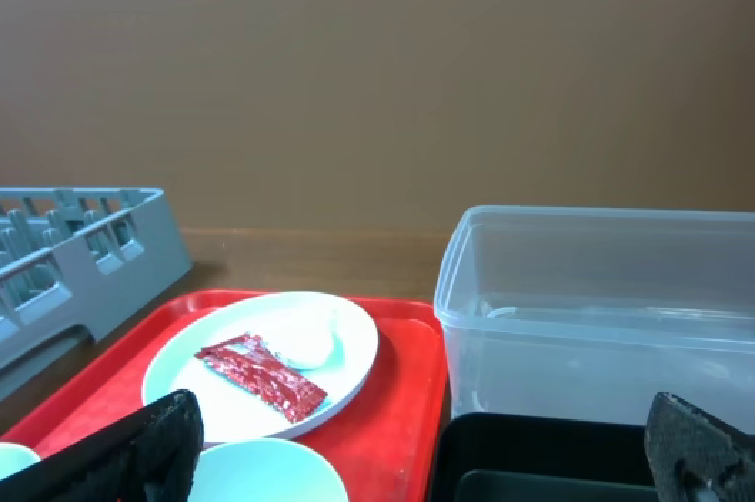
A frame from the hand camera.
Along the hand's own axes, what displacement gets it to the black tray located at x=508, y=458? Use a full sentence.
To land the fingertips on the black tray, translate the gripper 5.2cm to the right, 16.8cm down and 13.4cm forward.
Can you tell me the distance from the gripper's fingers to the plate located at x=239, y=418? Tell me briefly.
Distance from the fingertips to the plate located at x=239, y=418: 29.1cm.
Distance between end-effector fingertips and the red rectangular snack wrapper? Use a full sentence.
Right now, the red rectangular snack wrapper is 32.9cm from the gripper tips.
